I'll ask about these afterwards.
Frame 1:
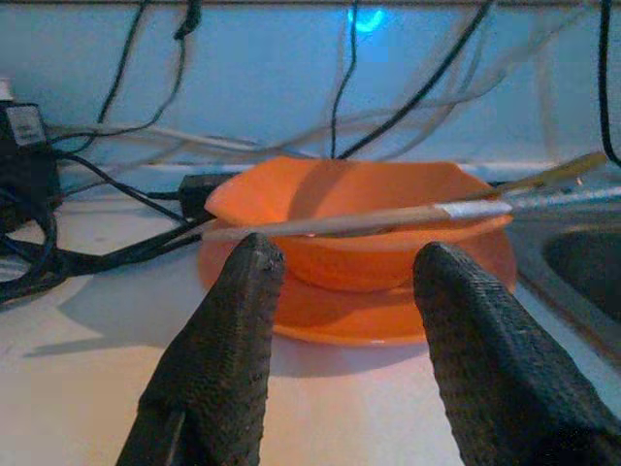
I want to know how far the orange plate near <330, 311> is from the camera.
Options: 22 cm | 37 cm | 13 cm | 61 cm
22 cm
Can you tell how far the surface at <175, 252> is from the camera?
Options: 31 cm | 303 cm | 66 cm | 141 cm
31 cm
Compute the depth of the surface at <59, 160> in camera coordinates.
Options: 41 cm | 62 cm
41 cm
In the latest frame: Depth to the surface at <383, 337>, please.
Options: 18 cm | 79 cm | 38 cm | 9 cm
18 cm
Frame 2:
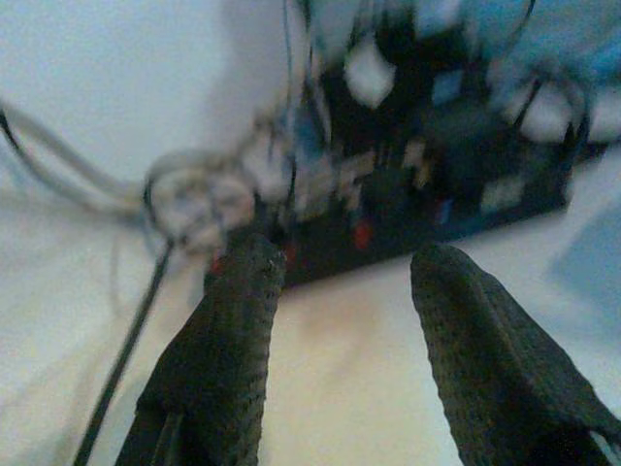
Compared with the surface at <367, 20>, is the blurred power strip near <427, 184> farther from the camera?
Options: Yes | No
No
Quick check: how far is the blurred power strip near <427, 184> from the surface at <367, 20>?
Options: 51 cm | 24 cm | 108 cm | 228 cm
24 cm
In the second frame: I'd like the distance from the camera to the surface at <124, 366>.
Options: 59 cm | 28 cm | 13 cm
28 cm
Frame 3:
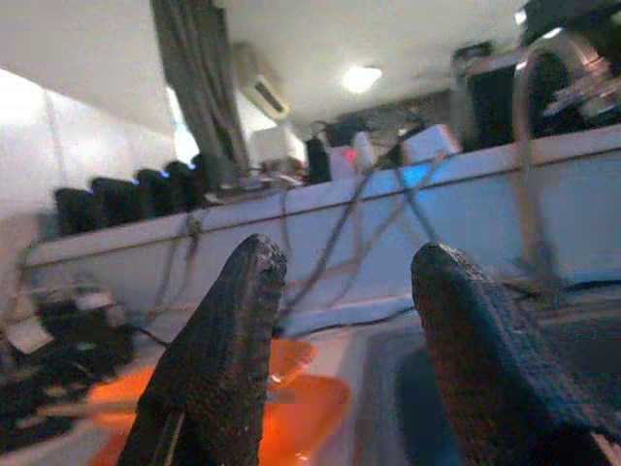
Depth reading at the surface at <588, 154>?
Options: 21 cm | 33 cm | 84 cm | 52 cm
52 cm
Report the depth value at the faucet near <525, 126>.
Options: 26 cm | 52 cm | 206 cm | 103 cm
52 cm
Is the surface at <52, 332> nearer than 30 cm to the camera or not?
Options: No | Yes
No
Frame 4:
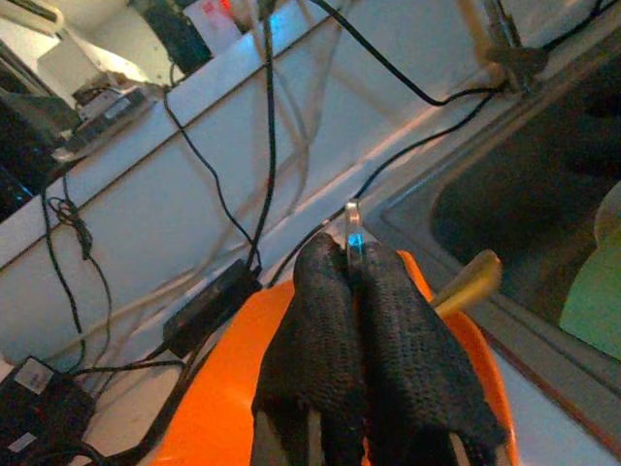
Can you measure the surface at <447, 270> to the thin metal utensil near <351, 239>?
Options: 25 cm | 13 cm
25 cm
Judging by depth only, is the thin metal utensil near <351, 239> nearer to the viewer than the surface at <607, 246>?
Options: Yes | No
Yes
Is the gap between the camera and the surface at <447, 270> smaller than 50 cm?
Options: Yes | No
Yes
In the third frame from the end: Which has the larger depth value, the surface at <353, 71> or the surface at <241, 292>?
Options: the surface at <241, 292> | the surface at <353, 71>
the surface at <353, 71>
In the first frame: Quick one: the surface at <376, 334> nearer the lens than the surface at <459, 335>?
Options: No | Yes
No
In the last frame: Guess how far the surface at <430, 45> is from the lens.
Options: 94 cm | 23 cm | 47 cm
47 cm
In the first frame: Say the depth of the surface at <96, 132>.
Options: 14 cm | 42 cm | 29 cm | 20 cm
42 cm
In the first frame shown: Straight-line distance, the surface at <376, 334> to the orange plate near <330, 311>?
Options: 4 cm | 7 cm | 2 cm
4 cm
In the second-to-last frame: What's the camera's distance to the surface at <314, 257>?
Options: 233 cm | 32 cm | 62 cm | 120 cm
62 cm
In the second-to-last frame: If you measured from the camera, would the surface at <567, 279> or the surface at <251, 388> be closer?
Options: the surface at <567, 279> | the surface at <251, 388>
the surface at <251, 388>
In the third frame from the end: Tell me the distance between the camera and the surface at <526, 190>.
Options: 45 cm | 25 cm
25 cm
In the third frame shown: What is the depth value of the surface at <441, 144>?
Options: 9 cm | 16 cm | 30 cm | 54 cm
54 cm
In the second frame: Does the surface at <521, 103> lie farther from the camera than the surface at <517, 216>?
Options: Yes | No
Yes
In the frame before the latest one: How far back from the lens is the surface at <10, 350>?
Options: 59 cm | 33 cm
59 cm
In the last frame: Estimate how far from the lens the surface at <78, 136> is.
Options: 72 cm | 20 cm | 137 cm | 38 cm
38 cm
